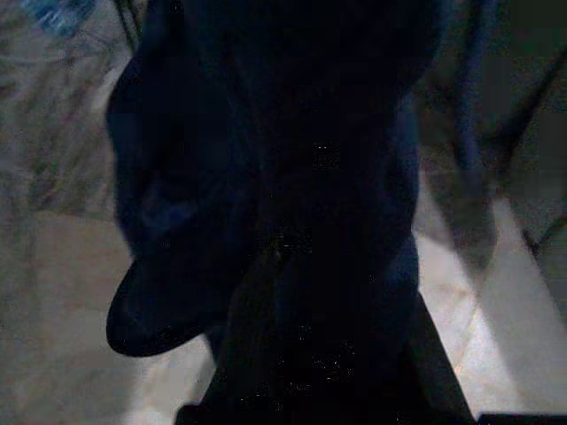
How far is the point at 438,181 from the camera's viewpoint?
818 millimetres

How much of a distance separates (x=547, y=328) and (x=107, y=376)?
835 mm

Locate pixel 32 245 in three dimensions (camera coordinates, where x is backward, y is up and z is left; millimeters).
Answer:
(-846, -88, 589)

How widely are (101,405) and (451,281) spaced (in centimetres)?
71.2

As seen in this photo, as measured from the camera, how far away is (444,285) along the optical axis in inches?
28.09

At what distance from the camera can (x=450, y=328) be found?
26.70 inches

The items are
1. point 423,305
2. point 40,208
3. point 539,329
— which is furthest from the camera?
point 40,208

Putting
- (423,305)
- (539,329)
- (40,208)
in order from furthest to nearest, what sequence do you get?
(40,208) → (539,329) → (423,305)

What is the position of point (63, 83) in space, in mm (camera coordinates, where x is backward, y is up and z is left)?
(-1070, 372, 653)

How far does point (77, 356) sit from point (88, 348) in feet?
0.076

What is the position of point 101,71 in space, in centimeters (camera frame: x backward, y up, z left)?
(-108.2, 41.3, 54.6)

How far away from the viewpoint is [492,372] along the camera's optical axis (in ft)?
2.108

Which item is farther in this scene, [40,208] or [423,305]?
[40,208]

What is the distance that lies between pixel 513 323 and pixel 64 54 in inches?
55.03

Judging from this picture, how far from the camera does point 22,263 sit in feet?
2.720

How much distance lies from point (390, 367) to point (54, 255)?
0.948 meters

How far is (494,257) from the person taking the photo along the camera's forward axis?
72.9 cm

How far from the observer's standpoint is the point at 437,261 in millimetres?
735

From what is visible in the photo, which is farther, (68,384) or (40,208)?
(40,208)

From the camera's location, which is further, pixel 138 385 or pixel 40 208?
pixel 40 208

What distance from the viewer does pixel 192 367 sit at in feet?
2.250

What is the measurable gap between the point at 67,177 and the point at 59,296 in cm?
30.6

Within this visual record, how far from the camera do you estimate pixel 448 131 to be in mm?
876
